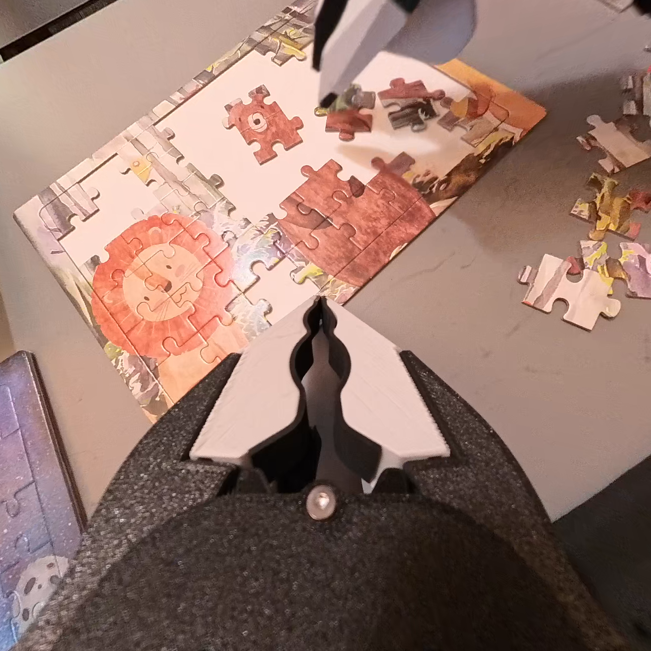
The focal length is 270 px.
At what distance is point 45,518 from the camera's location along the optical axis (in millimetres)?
139

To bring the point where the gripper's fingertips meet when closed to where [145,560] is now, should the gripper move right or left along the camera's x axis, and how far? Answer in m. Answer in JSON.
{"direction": "left", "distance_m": 0.029}

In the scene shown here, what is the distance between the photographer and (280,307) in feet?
0.52

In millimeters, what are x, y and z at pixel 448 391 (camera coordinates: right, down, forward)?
(36, 19, 80)

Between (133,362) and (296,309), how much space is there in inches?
4.40

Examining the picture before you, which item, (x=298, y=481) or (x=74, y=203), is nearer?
(x=298, y=481)

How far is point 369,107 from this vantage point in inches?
7.45

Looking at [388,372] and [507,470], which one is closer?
[507,470]

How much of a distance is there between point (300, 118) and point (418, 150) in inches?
3.40

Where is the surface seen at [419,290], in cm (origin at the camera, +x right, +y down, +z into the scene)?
(5.3, -2.0, 15.4)

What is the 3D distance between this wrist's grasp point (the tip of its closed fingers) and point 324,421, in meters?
0.07

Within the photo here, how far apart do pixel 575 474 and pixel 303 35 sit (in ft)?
1.10

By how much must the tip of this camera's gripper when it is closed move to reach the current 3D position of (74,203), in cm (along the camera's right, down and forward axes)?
(-17.9, -7.2, 4.2)

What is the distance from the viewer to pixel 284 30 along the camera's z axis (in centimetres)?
21.7

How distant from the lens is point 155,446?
0.214 ft

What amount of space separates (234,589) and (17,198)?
0.979 ft

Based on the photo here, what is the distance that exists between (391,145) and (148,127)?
0.18 metres

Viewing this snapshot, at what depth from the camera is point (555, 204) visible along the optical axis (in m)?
0.16

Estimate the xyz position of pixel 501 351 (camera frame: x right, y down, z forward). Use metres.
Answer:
(0.091, 0.013, 0.141)

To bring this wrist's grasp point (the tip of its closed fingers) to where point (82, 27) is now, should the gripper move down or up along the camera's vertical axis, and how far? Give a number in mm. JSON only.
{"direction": "up", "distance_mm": 252}

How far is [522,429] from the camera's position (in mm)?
131

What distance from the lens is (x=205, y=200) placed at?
18.4 cm

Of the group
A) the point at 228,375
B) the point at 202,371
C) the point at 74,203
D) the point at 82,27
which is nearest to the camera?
the point at 228,375

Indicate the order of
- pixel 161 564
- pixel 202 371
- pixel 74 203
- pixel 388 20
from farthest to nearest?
pixel 74 203, pixel 202 371, pixel 388 20, pixel 161 564

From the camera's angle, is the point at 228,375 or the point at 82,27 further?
the point at 82,27

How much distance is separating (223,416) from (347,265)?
0.12m

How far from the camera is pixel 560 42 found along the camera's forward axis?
0.19 m
